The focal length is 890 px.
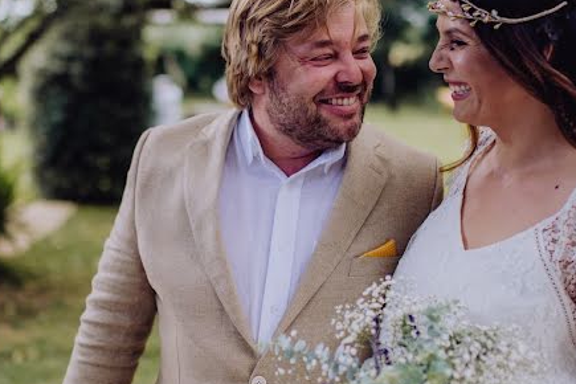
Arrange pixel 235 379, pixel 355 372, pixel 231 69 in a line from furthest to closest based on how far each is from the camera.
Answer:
pixel 231 69 > pixel 235 379 > pixel 355 372

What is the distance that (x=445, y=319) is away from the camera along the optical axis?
1732mm

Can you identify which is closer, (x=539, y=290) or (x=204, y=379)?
(x=539, y=290)

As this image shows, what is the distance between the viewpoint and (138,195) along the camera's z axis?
102 inches

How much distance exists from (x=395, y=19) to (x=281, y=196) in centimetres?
3289

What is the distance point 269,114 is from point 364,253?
1.67ft

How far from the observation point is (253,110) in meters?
2.70

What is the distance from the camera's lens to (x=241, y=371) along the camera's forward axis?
233cm

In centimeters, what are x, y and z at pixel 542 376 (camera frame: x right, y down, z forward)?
(56, 41, 199)

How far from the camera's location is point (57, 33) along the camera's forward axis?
44.8 ft

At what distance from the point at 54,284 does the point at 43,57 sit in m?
5.75

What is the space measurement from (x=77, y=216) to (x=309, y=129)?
10946mm

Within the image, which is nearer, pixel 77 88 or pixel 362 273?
pixel 362 273

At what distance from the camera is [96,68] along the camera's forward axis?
1388cm

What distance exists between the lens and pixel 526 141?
86.8 inches

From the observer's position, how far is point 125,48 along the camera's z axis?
13966mm

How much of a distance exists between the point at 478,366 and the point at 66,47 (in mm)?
12883

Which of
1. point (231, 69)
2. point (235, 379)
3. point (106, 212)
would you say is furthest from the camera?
point (106, 212)

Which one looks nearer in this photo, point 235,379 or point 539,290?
point 539,290

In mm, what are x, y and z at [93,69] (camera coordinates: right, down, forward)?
(-3044, -1915, 13845)

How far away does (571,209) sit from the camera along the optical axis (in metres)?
2.00

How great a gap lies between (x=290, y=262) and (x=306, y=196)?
22 cm

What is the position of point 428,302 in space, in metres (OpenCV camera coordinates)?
(0.29, 0.23, 1.86)
